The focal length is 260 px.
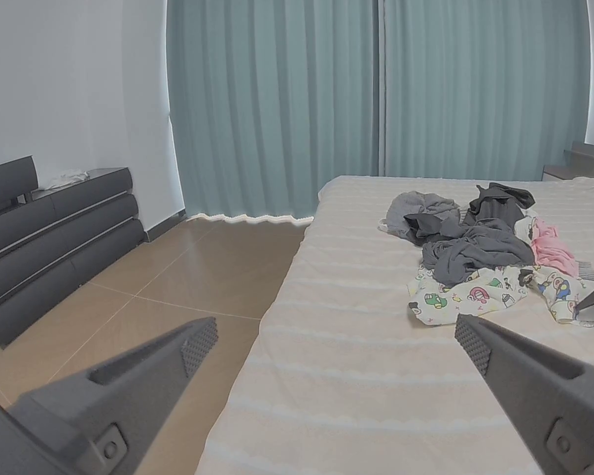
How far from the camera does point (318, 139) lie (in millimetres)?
1645

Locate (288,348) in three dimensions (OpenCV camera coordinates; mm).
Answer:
(-17, 191, 433)

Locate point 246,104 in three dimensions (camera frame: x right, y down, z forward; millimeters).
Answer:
(-385, -926, 1658)

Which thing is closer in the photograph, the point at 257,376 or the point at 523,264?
the point at 257,376

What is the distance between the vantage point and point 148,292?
125.4 centimetres

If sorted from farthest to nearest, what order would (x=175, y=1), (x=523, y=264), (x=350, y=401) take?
(x=175, y=1)
(x=523, y=264)
(x=350, y=401)

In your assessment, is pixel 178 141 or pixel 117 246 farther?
pixel 178 141

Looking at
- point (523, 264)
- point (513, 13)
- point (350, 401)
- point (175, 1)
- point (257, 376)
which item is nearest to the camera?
point (350, 401)

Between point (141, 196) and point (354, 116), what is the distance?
62.21 inches

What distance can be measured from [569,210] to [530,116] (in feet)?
3.193

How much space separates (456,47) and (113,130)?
234.5 centimetres

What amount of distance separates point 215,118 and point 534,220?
1956 mm

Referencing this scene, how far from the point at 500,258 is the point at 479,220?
5.40 inches

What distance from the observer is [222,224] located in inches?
80.47

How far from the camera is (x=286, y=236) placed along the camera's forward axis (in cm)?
177.9

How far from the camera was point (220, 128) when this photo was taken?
1.782 meters

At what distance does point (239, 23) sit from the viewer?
1388mm

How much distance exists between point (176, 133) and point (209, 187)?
513 mm

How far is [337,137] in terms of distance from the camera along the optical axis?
1.603 meters

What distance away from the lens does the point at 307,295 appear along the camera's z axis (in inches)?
21.90

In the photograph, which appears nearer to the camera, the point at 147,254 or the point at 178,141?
the point at 147,254

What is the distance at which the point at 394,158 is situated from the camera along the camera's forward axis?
157.9cm

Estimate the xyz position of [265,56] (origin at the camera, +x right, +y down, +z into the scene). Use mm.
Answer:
(-252, -1207, 1466)
